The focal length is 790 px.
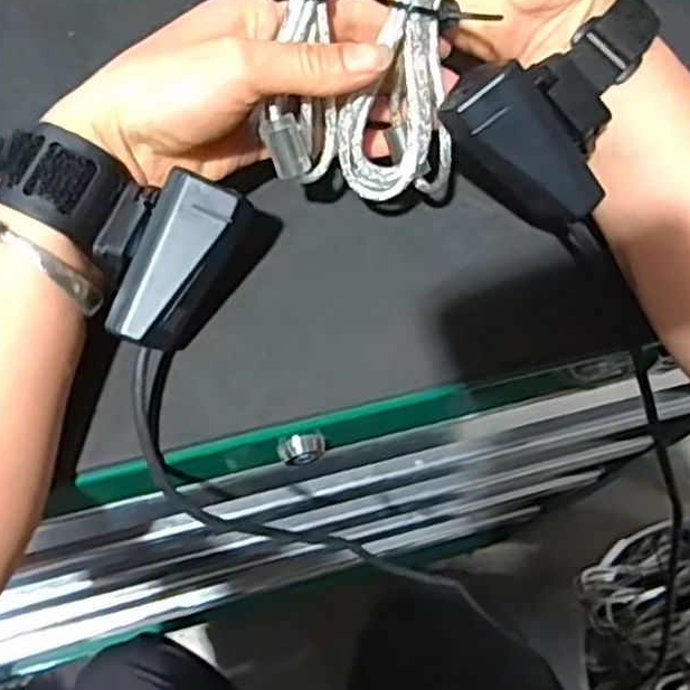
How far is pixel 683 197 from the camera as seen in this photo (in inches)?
12.61

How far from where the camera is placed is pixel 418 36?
0.308 m

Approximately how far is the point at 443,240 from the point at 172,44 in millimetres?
155

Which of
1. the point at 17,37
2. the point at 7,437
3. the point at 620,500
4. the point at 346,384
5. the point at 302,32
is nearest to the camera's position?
the point at 7,437

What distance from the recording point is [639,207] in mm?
331

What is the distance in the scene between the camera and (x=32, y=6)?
1.352 feet

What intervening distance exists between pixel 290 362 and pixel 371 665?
0.465 m

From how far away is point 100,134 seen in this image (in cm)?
28.8

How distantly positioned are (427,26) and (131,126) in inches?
4.83

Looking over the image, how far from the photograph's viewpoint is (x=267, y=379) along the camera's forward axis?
1.122 ft

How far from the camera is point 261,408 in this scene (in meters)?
0.337

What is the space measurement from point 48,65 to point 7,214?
0.157 meters

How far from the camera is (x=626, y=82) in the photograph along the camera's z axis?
32.0cm

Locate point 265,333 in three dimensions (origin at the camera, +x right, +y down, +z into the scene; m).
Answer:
(-0.036, -0.006, 0.350)

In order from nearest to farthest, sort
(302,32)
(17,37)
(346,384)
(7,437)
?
(7,437) → (302,32) → (346,384) → (17,37)

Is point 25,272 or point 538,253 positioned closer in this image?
point 25,272

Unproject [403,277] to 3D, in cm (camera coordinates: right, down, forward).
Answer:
(2.6, -3.2, 36.3)

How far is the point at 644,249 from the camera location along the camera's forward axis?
339 mm

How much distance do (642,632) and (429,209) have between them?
58.2cm

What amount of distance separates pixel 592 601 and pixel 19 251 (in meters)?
0.714

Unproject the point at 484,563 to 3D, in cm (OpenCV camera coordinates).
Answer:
(18.8, 29.4, 113.4)

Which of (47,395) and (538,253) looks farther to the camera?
(538,253)
